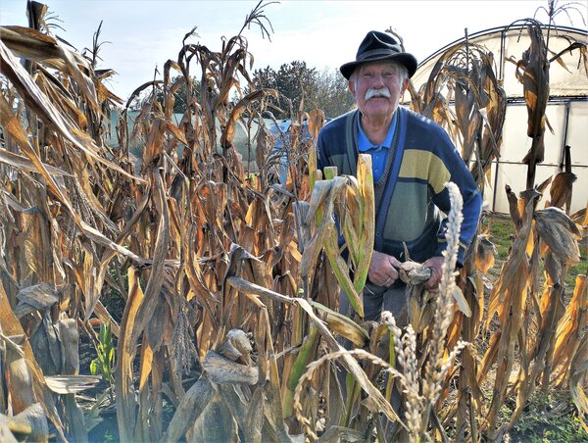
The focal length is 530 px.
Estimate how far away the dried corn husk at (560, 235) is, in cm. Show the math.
Endpoints: (536, 210), (580, 260)
True size ≈ 19.2 cm
Size in pixels = √((580 - 536)² + (260 - 210)²) = 67 px
Depth = focal length · true size / size in pixels = 530 · 19.2 / 67 = 151.9 cm
